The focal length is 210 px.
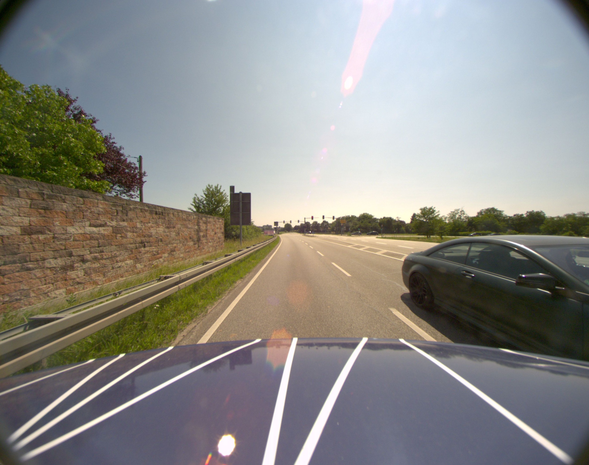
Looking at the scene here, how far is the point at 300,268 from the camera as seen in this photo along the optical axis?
30.4ft

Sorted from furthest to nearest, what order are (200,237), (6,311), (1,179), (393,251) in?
(393,251) → (200,237) → (1,179) → (6,311)

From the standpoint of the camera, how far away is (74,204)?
427 centimetres

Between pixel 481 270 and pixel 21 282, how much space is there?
8.23 meters

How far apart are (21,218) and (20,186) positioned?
1.33m

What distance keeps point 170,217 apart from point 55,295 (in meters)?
4.26

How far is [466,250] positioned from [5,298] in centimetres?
755

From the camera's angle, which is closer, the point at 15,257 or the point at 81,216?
the point at 15,257

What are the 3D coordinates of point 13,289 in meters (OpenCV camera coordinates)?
(-4.56, 0.88, 3.34)

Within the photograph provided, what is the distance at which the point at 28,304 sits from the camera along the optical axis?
3.46 metres

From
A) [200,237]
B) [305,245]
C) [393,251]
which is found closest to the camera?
[200,237]

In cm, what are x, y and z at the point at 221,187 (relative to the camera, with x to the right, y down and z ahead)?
(-907, -575, 2524)

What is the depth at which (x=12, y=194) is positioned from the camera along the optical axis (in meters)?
3.32

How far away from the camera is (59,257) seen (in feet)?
13.1

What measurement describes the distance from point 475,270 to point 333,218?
234ft

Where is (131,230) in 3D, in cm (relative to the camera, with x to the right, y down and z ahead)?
(-463, -12, 584)

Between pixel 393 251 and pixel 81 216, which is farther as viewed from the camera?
pixel 393 251

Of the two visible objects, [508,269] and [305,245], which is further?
[305,245]

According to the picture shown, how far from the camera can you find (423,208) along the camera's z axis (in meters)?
45.4

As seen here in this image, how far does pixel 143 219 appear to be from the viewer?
6342 millimetres

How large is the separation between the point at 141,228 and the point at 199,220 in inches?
165

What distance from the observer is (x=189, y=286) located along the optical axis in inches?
177

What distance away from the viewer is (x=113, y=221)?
5.23 m
